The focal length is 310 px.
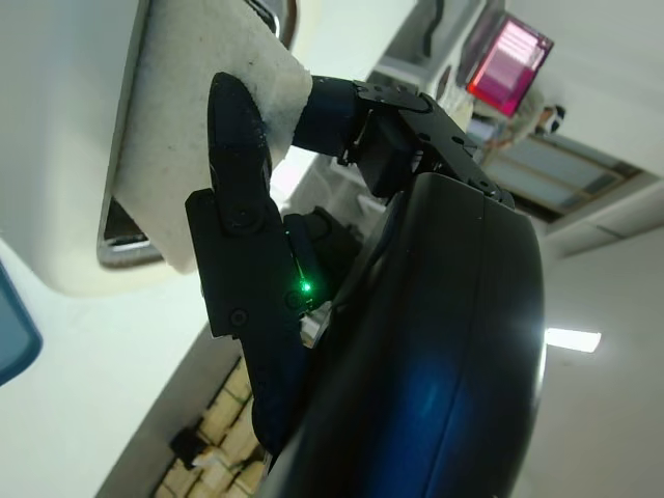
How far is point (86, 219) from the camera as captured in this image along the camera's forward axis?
0.142 meters

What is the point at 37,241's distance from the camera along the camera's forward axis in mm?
139

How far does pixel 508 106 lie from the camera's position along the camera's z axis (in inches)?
51.54

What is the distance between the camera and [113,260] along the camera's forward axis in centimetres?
16.4
